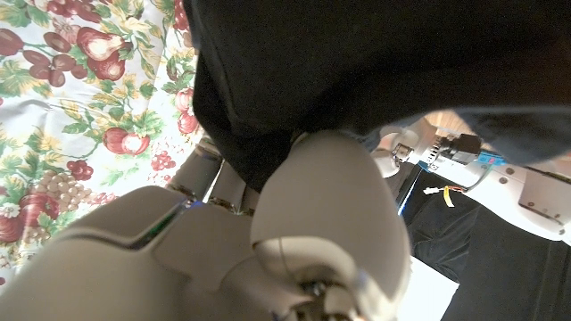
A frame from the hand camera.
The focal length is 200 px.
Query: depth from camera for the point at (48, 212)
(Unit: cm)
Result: The point at (48, 212) sits about 42.1 centimeters away.
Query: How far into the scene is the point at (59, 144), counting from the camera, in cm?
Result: Maybe 40.6 centimeters.
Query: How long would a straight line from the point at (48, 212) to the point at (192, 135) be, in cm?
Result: That's roughly 33.4 centimeters.
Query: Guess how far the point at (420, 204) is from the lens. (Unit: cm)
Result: It's roughly 104.7 centimeters from the lens.
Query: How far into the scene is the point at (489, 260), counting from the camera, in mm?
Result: Roughly 827 millimeters from the viewpoint.
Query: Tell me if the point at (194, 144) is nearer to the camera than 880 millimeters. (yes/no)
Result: Yes
